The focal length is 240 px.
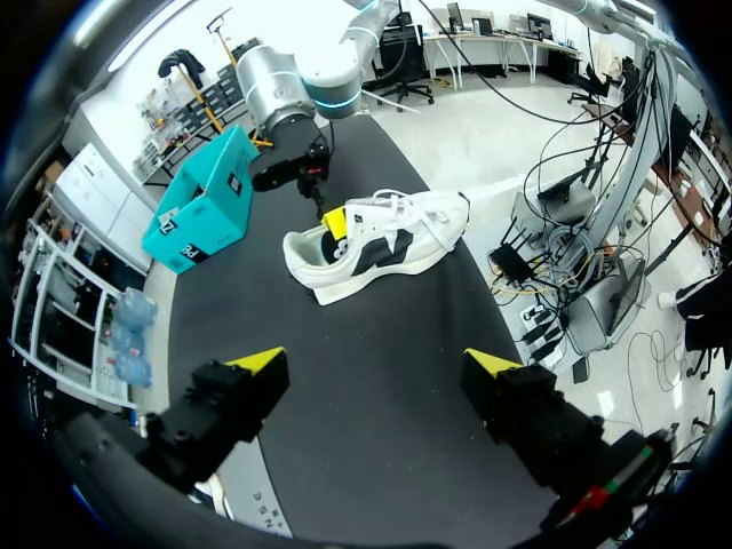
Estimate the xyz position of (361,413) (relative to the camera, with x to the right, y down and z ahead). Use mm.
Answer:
(-13, 193, 282)

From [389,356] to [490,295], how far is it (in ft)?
0.547

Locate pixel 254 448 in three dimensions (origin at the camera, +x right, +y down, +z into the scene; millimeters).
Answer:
(-181, 279, 262)

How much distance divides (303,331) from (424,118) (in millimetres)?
2307

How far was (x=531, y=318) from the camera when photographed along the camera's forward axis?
0.803 meters

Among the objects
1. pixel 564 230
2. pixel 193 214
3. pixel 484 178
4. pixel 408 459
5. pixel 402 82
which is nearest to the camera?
pixel 408 459

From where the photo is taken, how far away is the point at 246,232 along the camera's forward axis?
20.60 inches

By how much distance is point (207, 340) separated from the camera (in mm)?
403

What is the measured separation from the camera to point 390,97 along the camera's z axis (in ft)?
7.796

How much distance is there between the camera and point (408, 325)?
12.88 inches

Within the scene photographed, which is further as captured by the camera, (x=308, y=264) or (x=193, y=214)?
(x=193, y=214)

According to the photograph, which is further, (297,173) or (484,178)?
(484,178)

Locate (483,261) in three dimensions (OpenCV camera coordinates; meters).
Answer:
(0.510, -0.036, 1.018)

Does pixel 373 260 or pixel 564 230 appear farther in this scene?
pixel 564 230

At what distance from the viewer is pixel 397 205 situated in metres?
0.328

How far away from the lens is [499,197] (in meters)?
1.306

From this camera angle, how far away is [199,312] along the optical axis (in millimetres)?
444

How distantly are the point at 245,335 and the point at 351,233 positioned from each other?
27.5 cm

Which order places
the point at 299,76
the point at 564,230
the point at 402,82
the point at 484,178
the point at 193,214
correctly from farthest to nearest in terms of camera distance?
the point at 402,82 > the point at 484,178 > the point at 564,230 > the point at 193,214 > the point at 299,76

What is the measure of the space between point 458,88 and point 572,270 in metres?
2.637

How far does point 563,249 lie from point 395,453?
3.683 ft

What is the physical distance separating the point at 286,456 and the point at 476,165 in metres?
1.818

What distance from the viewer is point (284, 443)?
277 mm
